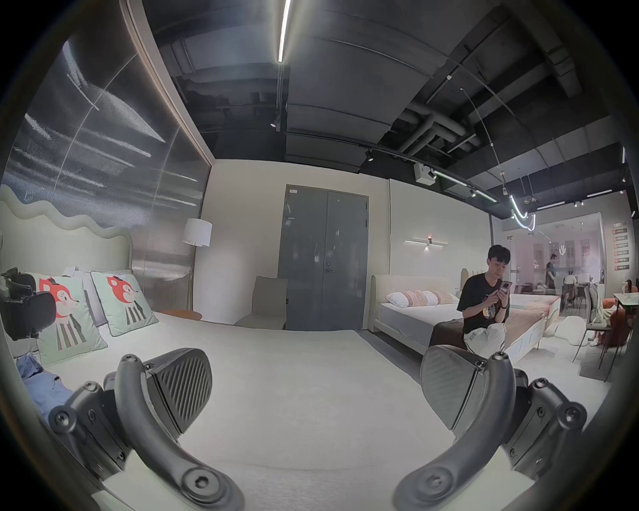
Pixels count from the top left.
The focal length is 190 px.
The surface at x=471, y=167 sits 2.70 metres from the camera.
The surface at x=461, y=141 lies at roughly 2.45 metres from the camera.
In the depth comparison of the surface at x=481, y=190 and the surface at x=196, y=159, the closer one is the surface at x=196, y=159.
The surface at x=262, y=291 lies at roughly 1.98 metres from the camera.
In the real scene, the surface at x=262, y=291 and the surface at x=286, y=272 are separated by 0.89 metres, point to point.
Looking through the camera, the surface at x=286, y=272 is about 2.85 metres away.
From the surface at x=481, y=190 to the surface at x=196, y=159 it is 5.17 metres.
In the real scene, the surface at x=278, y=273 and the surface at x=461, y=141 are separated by 4.08 metres, point to point.
